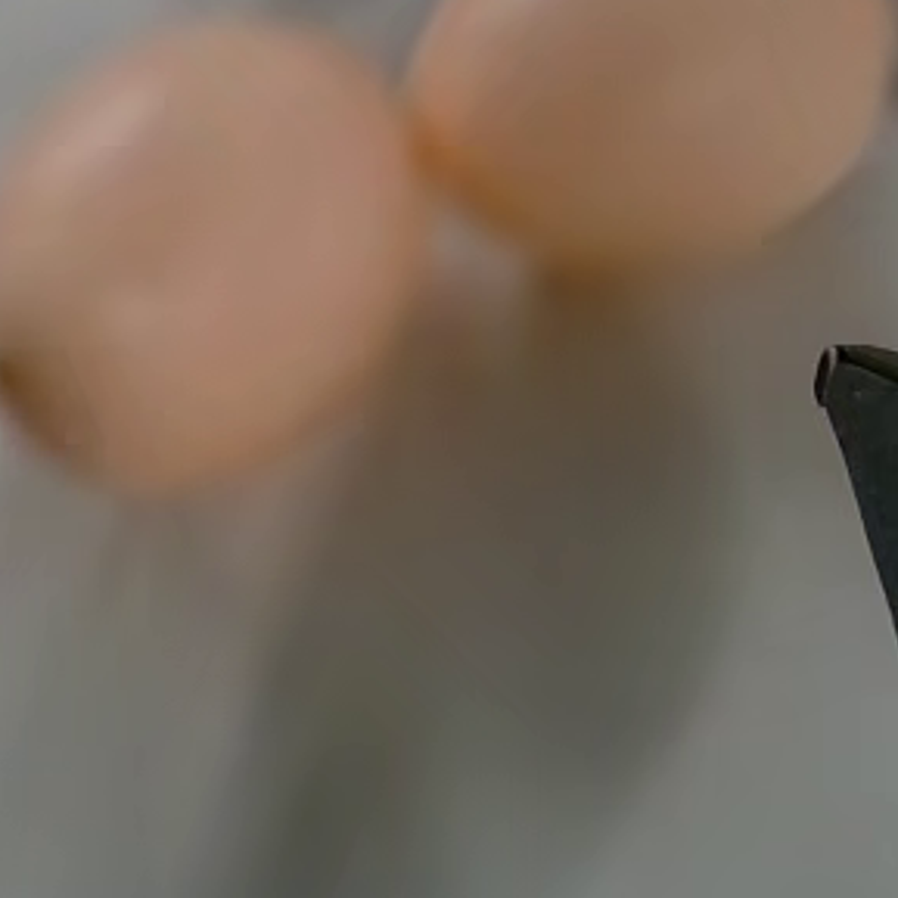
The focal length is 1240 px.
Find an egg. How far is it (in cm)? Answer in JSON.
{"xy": [200, 240], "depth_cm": 9.9}
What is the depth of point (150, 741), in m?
0.107
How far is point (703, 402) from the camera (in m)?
0.121
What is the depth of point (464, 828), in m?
0.101
